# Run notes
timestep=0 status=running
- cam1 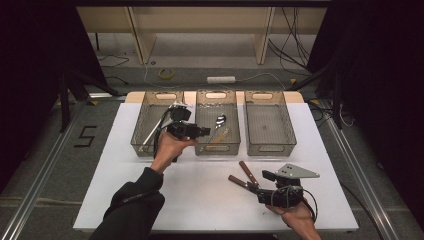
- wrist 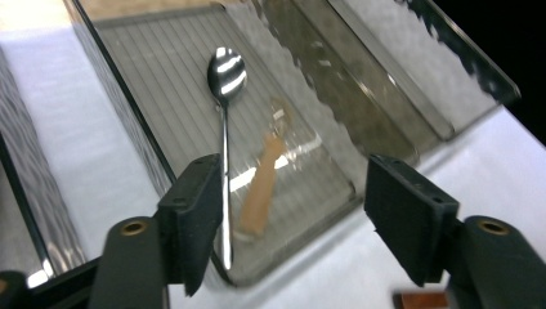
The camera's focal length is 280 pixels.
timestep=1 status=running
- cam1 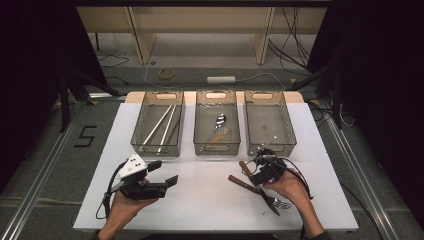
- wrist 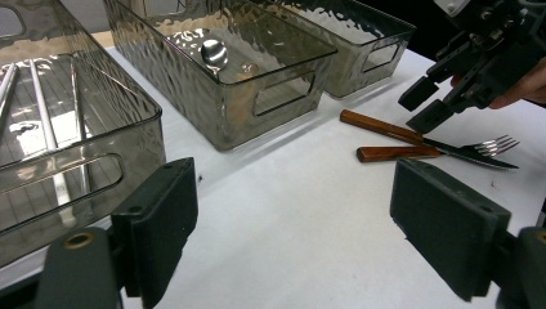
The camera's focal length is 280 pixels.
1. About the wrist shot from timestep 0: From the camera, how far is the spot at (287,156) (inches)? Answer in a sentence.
The depth is 9.8 inches.
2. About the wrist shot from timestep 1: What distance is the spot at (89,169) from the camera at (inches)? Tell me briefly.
About 9.2 inches from the camera.
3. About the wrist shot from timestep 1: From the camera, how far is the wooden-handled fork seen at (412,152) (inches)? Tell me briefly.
Looks like 11.9 inches.
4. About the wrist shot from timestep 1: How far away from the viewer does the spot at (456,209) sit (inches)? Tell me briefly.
About 2.9 inches from the camera.
